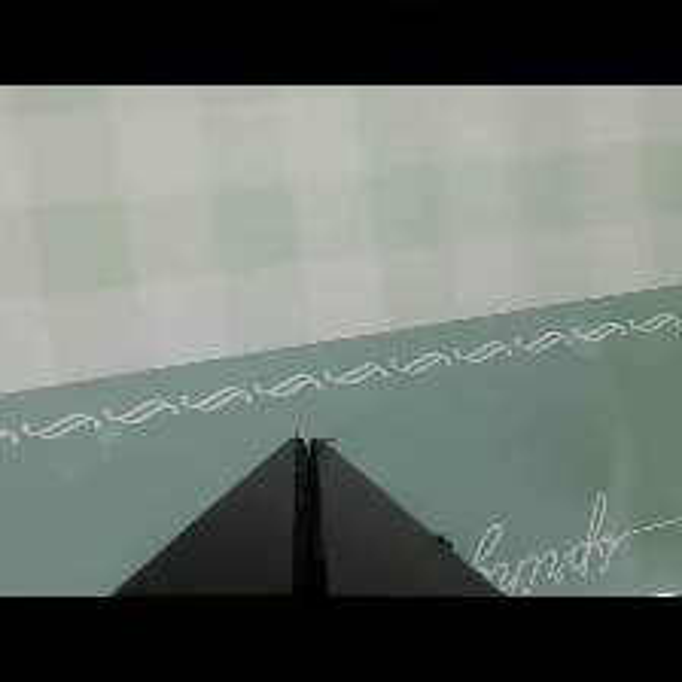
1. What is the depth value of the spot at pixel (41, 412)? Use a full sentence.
The range from the camera to the spot at pixel (41, 412) is 32.0 centimetres.
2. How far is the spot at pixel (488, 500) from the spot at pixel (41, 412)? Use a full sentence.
The straight-line distance between the spot at pixel (488, 500) and the spot at pixel (41, 412) is 22.4 centimetres.
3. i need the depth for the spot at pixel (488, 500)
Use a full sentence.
Relative to the camera, the spot at pixel (488, 500) sits at a depth of 38.0 centimetres.
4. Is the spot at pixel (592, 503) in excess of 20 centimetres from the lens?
yes
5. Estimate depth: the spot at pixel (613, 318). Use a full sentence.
The spot at pixel (613, 318) has a depth from the camera of 39.4 centimetres.
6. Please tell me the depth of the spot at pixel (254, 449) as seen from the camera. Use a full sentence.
Relative to the camera, the spot at pixel (254, 449) sits at a depth of 34.6 centimetres.
